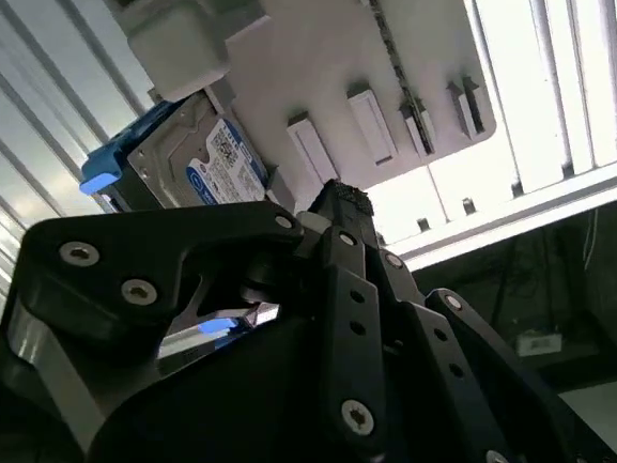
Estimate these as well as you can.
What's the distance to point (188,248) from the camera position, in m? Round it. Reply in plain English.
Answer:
The depth of point (188,248) is 0.09 m.
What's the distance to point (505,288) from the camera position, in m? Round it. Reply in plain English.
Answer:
The depth of point (505,288) is 1.35 m.
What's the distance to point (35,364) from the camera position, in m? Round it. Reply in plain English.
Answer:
The depth of point (35,364) is 0.07 m.
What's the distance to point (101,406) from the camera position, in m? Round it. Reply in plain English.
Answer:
The depth of point (101,406) is 0.06 m.
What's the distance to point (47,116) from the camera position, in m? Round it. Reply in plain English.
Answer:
The depth of point (47,116) is 0.32 m.
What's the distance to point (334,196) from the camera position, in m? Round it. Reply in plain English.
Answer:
The depth of point (334,196) is 0.16 m.
